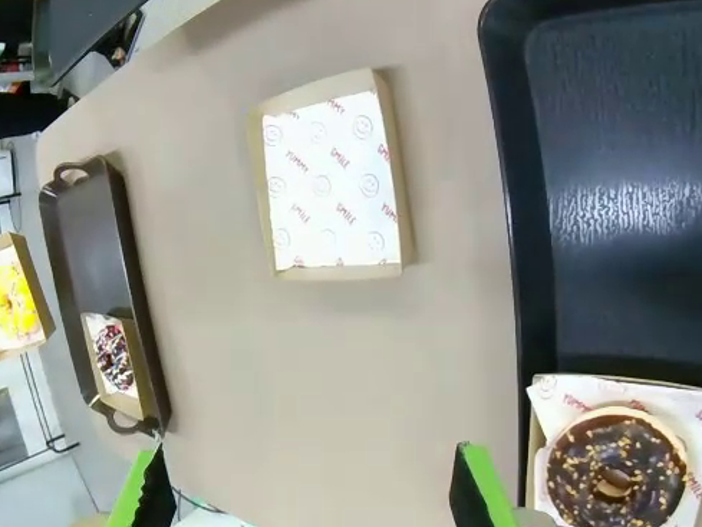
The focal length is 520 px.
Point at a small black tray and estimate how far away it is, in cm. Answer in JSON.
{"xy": [89, 234], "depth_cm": 73.3}
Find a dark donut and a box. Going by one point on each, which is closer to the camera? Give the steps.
Dark donut: at (616, 471), depth ≈ 26.1 cm
Box: at (322, 141), depth ≈ 39.8 cm
Compare the depths: 26.1 < 39.8
Closer: dark donut
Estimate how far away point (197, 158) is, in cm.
51.6
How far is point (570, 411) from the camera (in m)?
0.28
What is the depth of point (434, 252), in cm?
36.1
